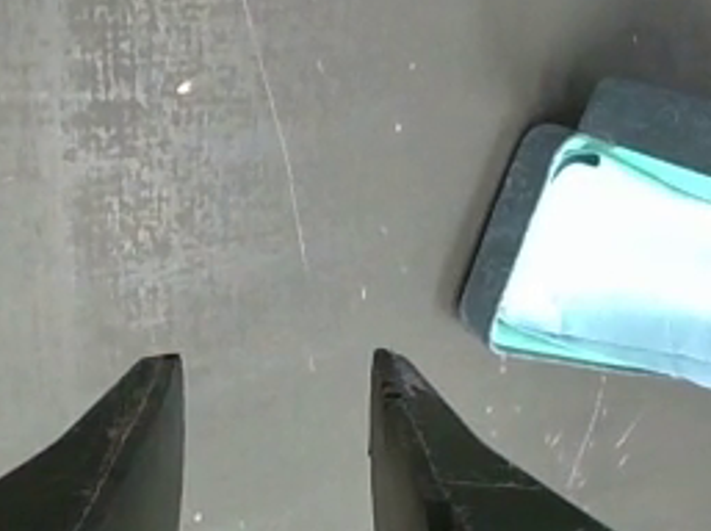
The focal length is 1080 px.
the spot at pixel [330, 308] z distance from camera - 30.2 cm
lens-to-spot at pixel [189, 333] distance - 28.0 cm
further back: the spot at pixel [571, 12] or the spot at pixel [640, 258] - the spot at pixel [640, 258]
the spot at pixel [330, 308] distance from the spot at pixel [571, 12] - 10.7 cm
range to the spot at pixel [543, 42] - 30.6 cm
